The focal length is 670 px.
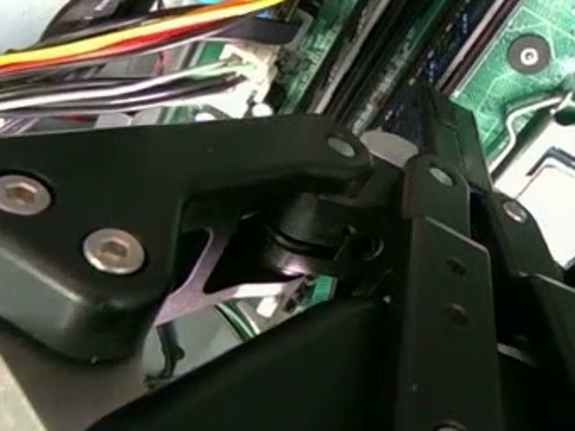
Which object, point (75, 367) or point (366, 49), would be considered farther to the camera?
point (366, 49)

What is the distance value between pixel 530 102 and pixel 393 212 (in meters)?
0.093

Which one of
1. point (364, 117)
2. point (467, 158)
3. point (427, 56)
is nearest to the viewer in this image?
point (467, 158)

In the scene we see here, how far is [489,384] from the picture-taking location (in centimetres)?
7.5

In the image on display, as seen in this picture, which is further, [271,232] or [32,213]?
[271,232]

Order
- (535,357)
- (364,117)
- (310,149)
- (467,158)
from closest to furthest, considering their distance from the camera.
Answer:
(535,357) < (310,149) < (467,158) < (364,117)

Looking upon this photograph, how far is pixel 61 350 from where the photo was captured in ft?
0.253

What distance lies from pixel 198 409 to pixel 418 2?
5.02 inches

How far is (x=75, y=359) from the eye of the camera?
0.078 m

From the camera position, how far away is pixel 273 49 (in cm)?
17.7

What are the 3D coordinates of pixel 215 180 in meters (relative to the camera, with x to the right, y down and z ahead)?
(-0.010, -0.005, 0.097)

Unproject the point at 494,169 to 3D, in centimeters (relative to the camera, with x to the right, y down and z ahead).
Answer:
(6.3, -1.4, 19.8)

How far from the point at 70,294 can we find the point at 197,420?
19 millimetres

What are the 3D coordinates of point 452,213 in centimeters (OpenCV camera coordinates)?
(2.8, 0.0, 11.1)

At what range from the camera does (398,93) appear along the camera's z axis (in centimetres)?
18.1

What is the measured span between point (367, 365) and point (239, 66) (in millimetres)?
108

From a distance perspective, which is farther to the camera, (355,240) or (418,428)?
(355,240)

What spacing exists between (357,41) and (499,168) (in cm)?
6.3

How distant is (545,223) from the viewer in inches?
7.97

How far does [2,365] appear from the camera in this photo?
7.5 cm

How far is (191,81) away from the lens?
16.5 centimetres

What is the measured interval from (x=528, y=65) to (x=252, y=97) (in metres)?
0.077

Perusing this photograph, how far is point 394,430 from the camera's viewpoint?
6.6cm
